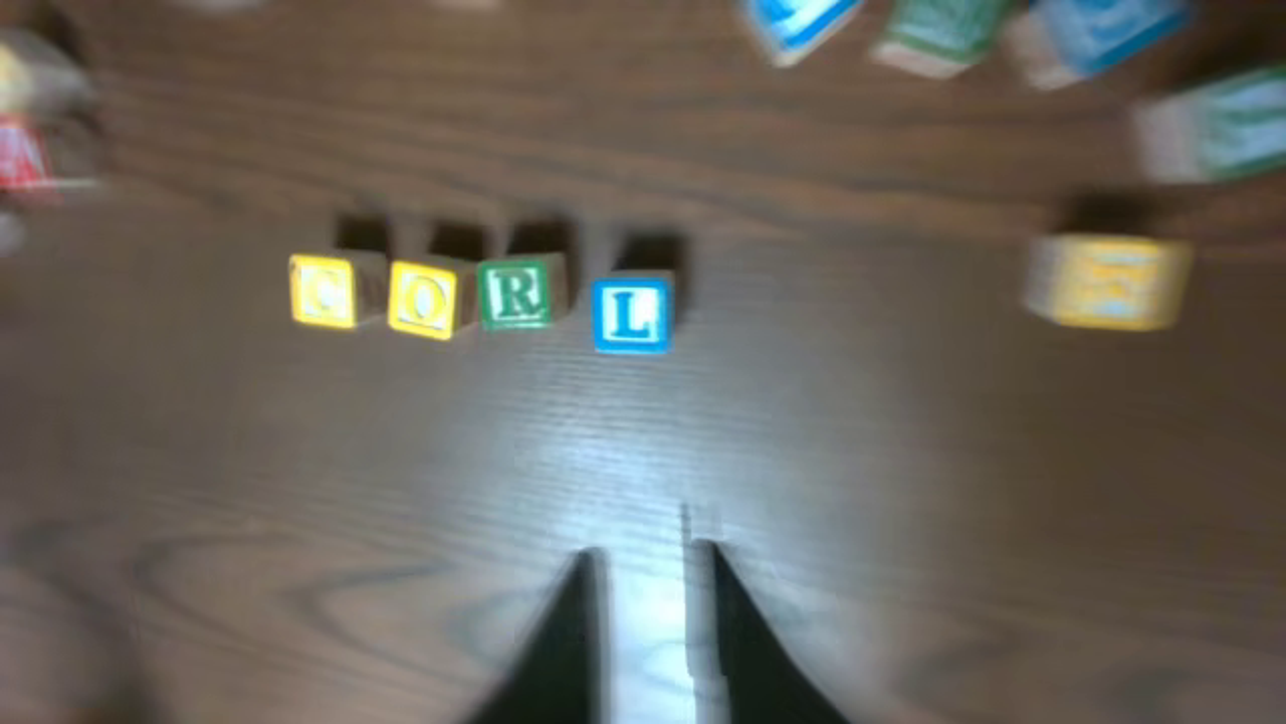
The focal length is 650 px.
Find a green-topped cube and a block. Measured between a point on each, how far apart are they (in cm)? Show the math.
Green-topped cube: pixel (519, 280), depth ≈ 27.0 cm
Block: pixel (1106, 282), depth ≈ 22.9 cm
Difference across the image ≈ 21.5 cm
Depth difference = 27.0 - 22.9 = 4.1 cm
Straight-line distance = sqrt(difference across the image^2 + depth difference^2) = sqrt(21.5^2 + 4.1^2) = 21.9 cm
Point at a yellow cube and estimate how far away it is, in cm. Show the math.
Location: (431, 290)
Opposite edges: (432, 258), (432, 336)
Apparent size = 336 - 258 = 78 px
Actual size ≈ 3.4 cm
Depth = focal length * actual size / apparent size = 650 * 3.4 / 78 = 28.3 cm
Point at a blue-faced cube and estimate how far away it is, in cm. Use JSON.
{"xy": [1074, 37], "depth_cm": 21.2}
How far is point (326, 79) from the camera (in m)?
0.29
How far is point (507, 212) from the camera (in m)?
0.29
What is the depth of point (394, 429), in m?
0.33
